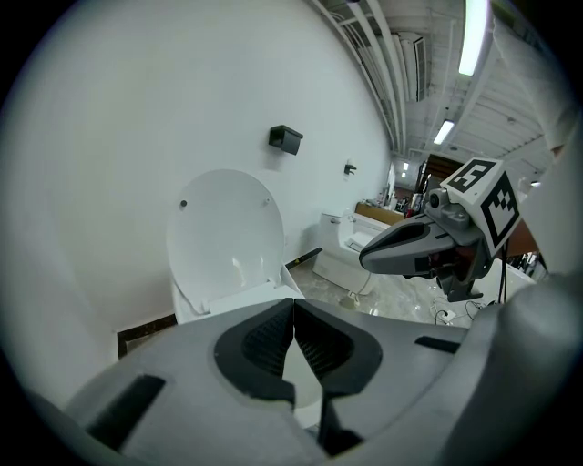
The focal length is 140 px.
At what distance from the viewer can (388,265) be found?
0.380ft

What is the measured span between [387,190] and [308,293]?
17.639 feet

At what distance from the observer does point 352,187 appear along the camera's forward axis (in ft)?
6.221

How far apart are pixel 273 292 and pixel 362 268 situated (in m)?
0.879

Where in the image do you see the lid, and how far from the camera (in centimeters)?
(228, 227), 40.3 centimeters

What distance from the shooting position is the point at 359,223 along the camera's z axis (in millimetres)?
1743

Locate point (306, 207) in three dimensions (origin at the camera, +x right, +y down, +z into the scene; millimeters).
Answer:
(153, -222, 1213)

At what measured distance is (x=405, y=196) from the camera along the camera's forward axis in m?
4.972

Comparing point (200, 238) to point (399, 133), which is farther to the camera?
point (399, 133)

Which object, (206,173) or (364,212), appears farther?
(364,212)

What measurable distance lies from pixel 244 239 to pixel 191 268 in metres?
0.185

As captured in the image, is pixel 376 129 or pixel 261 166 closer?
pixel 261 166

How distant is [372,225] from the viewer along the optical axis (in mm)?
1631

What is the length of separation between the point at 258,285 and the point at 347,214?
39.35 inches

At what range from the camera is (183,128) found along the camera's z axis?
0.399m

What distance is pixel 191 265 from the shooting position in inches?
13.36

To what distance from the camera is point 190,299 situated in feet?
1.112

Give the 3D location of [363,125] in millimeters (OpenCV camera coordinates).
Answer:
(1086, -1562, 1570)

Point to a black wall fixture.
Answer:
(286, 137)
